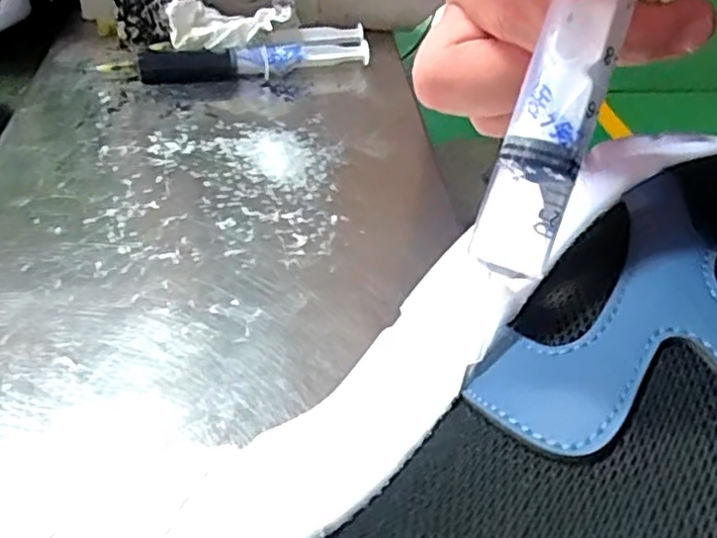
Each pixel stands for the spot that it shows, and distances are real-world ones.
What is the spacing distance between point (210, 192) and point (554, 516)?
25.4 centimetres

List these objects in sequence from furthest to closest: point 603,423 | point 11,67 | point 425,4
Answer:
point 425,4
point 11,67
point 603,423

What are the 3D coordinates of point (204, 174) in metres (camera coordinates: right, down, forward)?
(-0.080, -0.049, 0.338)

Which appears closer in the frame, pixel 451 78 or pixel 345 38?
pixel 451 78

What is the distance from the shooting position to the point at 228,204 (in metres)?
0.32

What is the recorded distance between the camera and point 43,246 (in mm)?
288

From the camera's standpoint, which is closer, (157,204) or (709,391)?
(709,391)

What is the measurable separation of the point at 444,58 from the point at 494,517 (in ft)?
0.36

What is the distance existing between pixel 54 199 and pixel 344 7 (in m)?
0.27

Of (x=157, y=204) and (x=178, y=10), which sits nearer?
(x=157, y=204)

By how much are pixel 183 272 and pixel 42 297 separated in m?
0.06

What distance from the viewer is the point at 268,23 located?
416mm

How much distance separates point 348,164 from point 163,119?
112 mm

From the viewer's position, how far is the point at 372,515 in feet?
0.39

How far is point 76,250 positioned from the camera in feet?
0.94

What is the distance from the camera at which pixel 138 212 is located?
1.024ft

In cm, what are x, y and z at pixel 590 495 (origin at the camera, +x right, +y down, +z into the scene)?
(3.8, 3.6, 11.3)

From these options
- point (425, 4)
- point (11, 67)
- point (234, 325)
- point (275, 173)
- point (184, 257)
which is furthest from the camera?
point (425, 4)

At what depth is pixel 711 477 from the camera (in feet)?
0.37

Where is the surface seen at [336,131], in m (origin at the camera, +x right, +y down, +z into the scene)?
(-0.013, -0.081, 0.381)

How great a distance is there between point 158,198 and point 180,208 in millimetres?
14

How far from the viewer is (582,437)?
0.12 metres

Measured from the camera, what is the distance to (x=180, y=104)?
389mm
